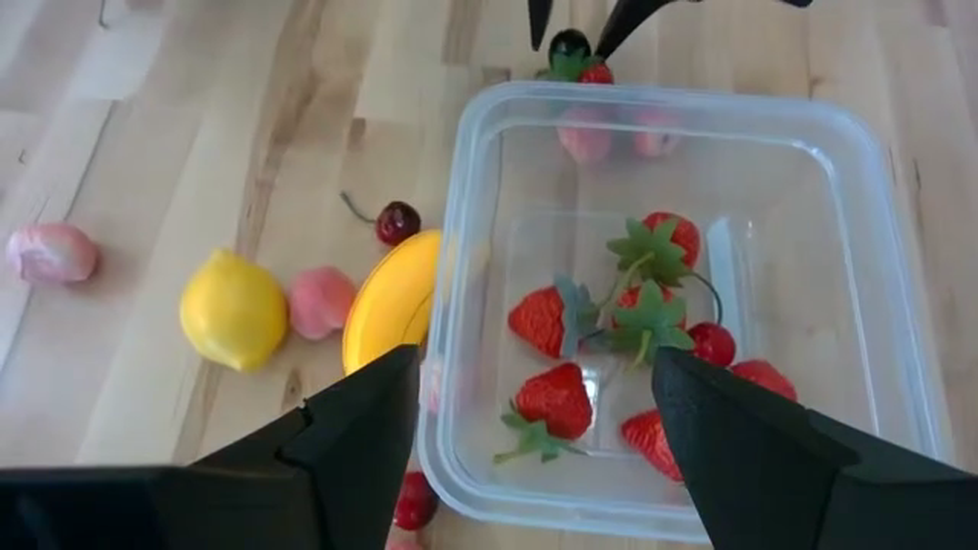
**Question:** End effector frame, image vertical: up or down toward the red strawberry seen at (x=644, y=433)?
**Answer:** down

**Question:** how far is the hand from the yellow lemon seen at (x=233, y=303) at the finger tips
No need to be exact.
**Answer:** 16 cm

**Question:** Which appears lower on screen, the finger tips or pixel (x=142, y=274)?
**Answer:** the finger tips

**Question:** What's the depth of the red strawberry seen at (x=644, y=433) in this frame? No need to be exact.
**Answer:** 21 cm

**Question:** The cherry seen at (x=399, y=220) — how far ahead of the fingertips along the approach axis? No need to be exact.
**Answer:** 14 cm

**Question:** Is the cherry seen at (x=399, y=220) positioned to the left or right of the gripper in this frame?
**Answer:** left

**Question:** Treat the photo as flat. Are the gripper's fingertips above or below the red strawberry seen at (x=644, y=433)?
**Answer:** above

